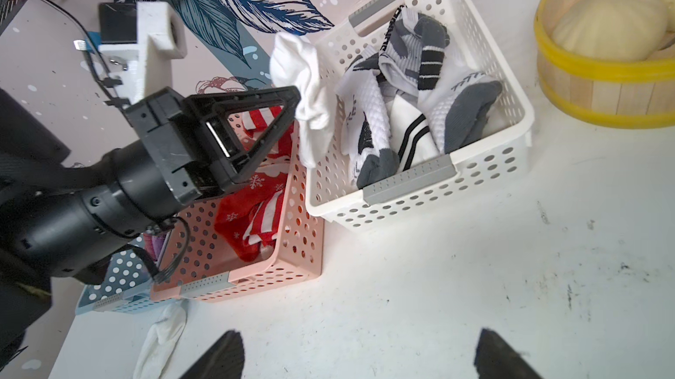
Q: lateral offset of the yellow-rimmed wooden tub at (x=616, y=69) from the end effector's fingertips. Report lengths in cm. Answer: 18.8 cm to the right
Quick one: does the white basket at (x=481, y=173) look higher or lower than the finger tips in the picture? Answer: higher
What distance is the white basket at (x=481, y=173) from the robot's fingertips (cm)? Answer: 20.6 cm
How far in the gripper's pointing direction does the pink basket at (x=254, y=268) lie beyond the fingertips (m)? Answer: 0.154 m
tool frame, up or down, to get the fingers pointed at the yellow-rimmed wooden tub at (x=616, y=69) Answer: up
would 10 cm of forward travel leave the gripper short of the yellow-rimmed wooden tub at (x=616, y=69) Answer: yes
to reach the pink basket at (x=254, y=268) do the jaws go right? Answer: no
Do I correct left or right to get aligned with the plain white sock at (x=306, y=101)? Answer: left
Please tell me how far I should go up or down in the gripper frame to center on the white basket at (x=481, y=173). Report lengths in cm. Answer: 2.5 cm down
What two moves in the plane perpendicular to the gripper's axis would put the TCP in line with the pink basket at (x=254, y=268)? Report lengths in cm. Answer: 10.1 cm to the left, 11.2 cm down
